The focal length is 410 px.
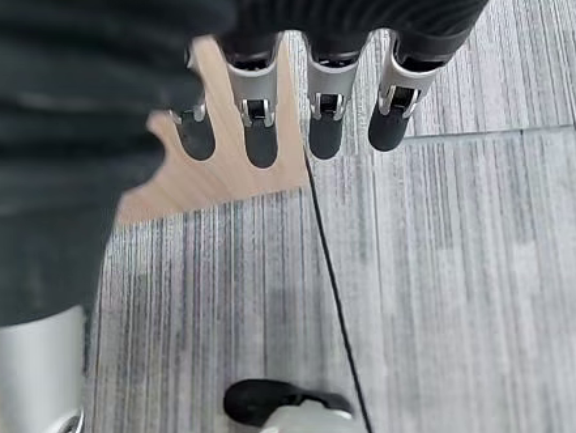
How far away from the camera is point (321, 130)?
18.4cm

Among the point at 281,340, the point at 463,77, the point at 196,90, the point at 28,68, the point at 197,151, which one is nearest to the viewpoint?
the point at 28,68

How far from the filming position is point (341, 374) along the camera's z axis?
594mm

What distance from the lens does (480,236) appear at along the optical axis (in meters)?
0.648

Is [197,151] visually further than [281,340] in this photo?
No

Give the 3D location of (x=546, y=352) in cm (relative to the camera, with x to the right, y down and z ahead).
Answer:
(35.9, 19.1, 59.7)

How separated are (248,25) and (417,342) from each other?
59.6 cm

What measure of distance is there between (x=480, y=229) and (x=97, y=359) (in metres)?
0.627

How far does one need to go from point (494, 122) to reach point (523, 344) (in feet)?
1.129

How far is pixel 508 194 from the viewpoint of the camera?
0.666 m

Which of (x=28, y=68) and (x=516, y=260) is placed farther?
(x=516, y=260)

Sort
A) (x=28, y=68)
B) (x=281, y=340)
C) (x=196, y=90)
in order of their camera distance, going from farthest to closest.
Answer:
1. (x=281, y=340)
2. (x=196, y=90)
3. (x=28, y=68)

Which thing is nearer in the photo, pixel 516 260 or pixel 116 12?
pixel 116 12

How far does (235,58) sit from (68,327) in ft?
0.301

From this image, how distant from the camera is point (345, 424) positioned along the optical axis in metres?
0.349

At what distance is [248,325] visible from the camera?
620mm

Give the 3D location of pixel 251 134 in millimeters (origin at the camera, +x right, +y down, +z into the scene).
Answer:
(-15, -33, 169)

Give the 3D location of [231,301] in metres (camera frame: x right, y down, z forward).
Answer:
(-0.088, 0.134, 0.632)

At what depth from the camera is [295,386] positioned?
1.940 ft

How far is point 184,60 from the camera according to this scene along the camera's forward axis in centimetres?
6.4

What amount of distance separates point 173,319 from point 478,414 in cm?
46.0

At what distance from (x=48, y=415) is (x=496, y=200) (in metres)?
0.699

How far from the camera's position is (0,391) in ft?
0.185
